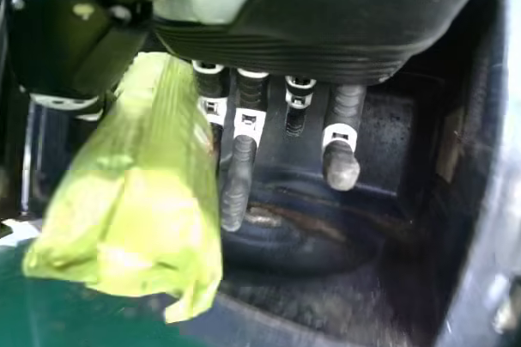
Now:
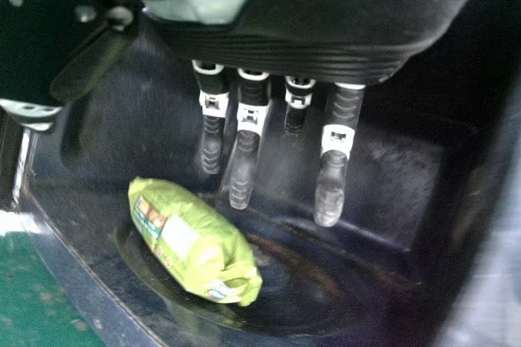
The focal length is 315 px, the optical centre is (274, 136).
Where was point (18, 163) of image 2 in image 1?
[23, 170]
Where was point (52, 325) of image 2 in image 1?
[104, 319]
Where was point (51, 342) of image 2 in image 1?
[110, 334]
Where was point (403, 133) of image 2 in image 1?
[376, 90]
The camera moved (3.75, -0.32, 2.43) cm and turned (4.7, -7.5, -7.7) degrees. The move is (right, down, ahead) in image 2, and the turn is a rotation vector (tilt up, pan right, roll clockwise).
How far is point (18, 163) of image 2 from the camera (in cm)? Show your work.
Match in image 1: (23, 170)
Lens distortion: too large to triangulate
Depth ≈ 22.6 cm
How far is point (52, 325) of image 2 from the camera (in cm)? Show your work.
Match in image 1: (104, 319)
Lens distortion: too large to triangulate
Depth ≈ 14.7 cm
